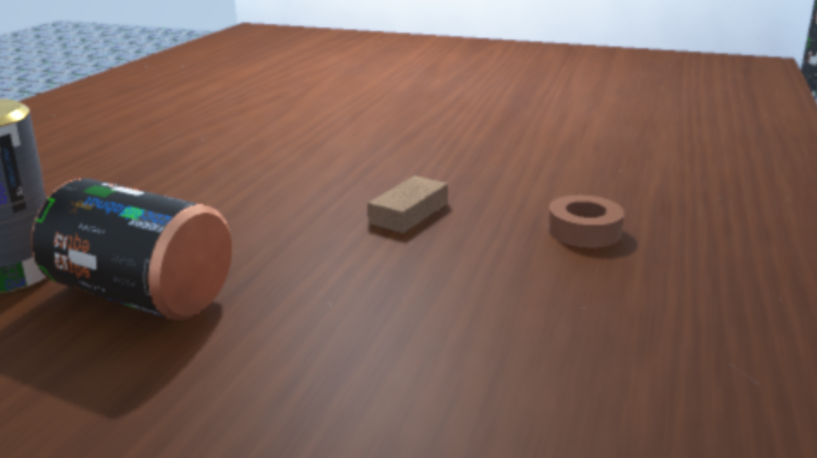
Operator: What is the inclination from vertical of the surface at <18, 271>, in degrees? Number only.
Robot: 0
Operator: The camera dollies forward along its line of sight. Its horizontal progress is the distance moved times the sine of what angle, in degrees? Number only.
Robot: 64
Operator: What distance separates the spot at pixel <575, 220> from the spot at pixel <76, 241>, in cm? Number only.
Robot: 35.0
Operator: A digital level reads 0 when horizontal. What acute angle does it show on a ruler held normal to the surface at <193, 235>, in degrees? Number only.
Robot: 0
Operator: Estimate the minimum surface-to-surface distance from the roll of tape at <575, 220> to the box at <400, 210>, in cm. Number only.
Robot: 9.1
